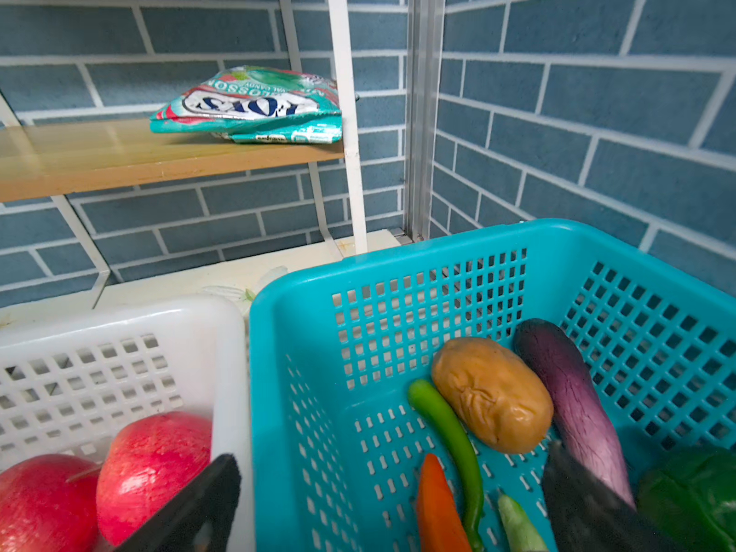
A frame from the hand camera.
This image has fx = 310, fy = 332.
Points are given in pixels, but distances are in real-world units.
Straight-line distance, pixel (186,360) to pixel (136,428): 0.038 meters.
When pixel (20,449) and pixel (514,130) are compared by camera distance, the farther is pixel (514,130).
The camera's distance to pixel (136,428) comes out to 0.169 meters.
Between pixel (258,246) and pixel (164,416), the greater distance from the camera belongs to pixel (258,246).
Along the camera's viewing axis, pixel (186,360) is 0.191 meters out.
